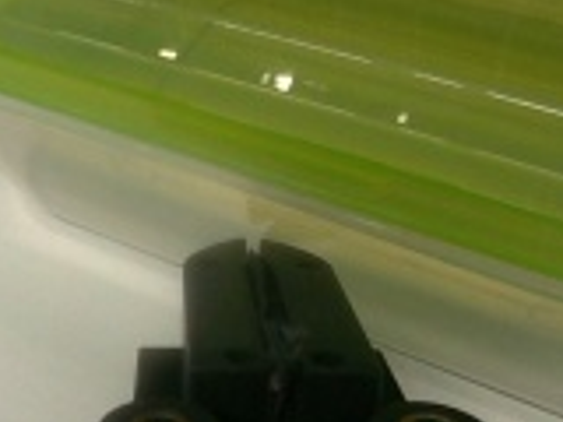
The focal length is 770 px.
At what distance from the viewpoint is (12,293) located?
13.0 centimetres

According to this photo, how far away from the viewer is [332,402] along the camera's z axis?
7.7cm

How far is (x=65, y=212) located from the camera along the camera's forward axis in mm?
139

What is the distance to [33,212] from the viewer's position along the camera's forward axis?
0.463ft

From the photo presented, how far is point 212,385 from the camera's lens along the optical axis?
77 mm

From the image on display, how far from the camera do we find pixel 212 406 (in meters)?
0.077

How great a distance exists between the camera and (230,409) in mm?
77

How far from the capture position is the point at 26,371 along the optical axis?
0.121 metres
